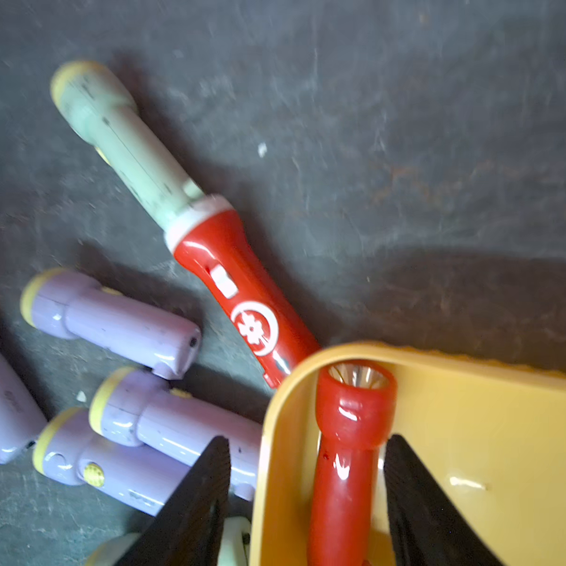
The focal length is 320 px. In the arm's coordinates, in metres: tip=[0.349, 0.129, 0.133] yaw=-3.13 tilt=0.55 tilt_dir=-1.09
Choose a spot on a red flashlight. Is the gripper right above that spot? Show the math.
Red flashlight: at (356, 387)
Going straight down, the gripper lands at: (341, 384)
Gap right in the image ≈ 0.008 m
Gap up in the image ≈ -0.002 m
Image right, in the arm's axes = (cos(yaw), sin(yaw)) = (cos(-3.13), sin(-3.13)) = (-1.000, -0.012)
Image up, in the arm's axes = (-sin(yaw), cos(yaw)) = (0.012, -1.000)
Move = gap right * image right + gap up * image up = 0.008 * (-1.000, -0.012) + (-0.002) * (0.012, -1.000) = (-0.008, 0.002) m
Target = tip + move = (0.349, 0.129) + (-0.008, 0.002) = (0.341, 0.131) m
Length of the move = sqrt((-0.008)^2 + 0.002^2) = 0.008 m
Lined up (within 0.02 m)? 0.008 < 0.02, so yes
